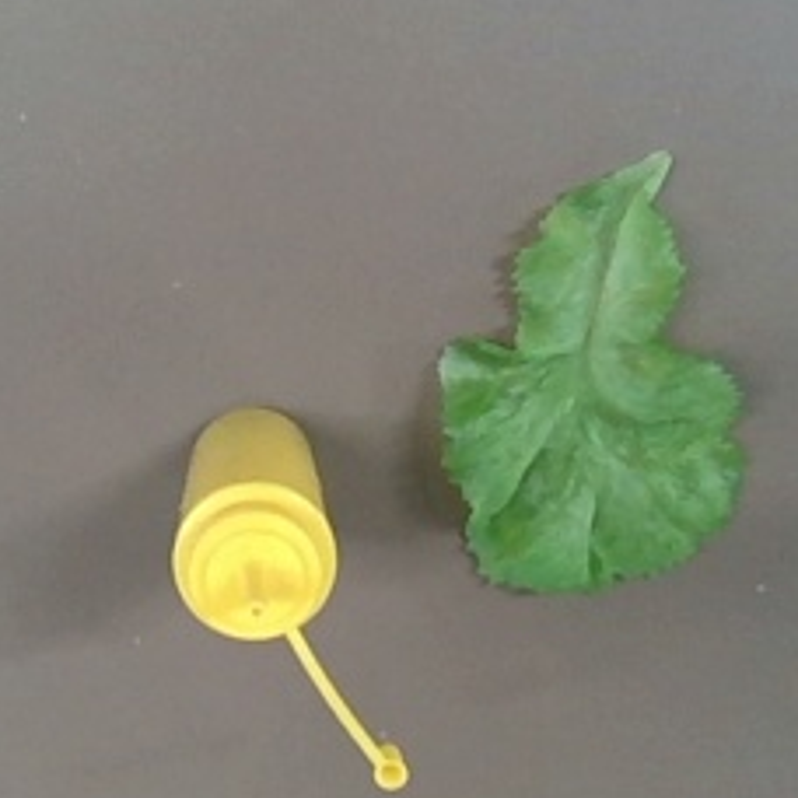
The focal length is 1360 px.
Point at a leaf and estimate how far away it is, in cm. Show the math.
Position in the image: (589, 432)
Opposite edges: (535, 237), (635, 576)
Size in the image = √((635 − 535)² + (576 − 237)²) = 353 px
True size ≈ 14.1 cm
Distance from the camera = focal length × true size ÷ size in the image = 1360 × 14.1 ÷ 353 = 54.3 cm
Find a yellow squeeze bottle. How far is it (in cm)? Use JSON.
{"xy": [257, 547], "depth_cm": 38.2}
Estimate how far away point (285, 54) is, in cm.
49.9
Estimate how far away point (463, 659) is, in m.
0.547
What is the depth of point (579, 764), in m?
0.557
